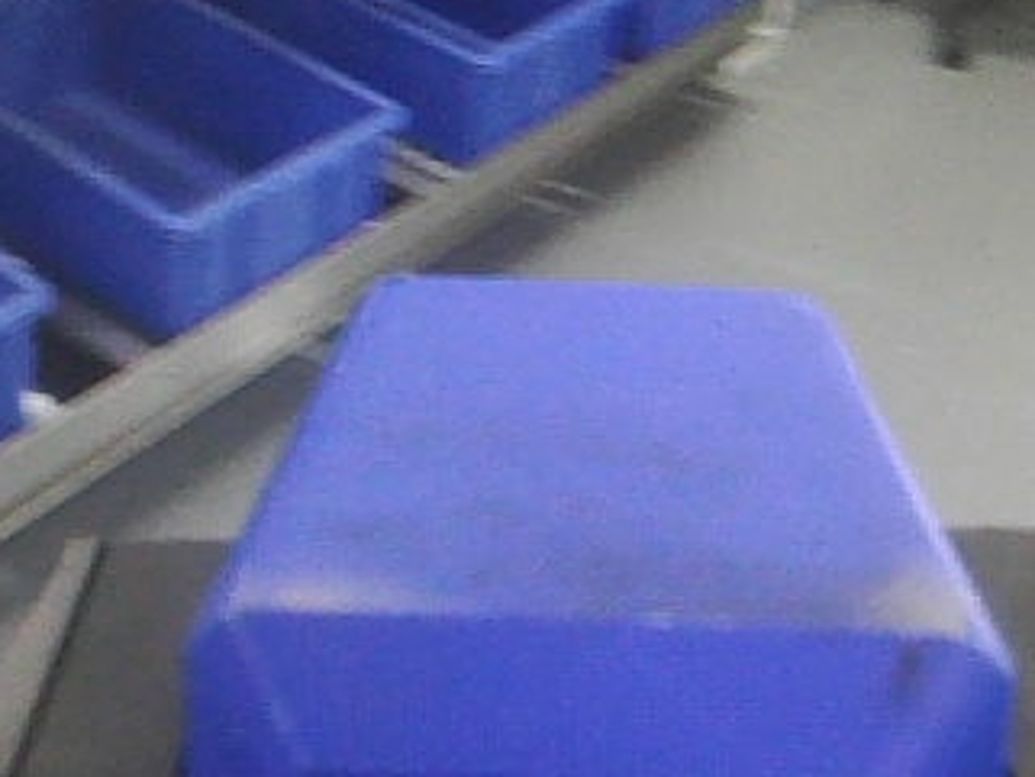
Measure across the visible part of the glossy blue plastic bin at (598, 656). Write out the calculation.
True size ≈ 3.9 cm
Edge pixels: (191, 656), (1004, 656)
Size in pixels = 1004 - 191 = 813 px
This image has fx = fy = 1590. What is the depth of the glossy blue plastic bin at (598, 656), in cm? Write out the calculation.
Depth = focal length * true size / size in pixels = 1590 * 3.9 / 813 = 7.6 cm
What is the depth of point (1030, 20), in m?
2.951
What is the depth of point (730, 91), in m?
2.663
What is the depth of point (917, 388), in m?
1.886
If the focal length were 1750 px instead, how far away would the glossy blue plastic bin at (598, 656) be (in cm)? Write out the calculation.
Depth = focal length * true size / size in pixels = 1750 * 3.9 / 813 = 8.4 cm
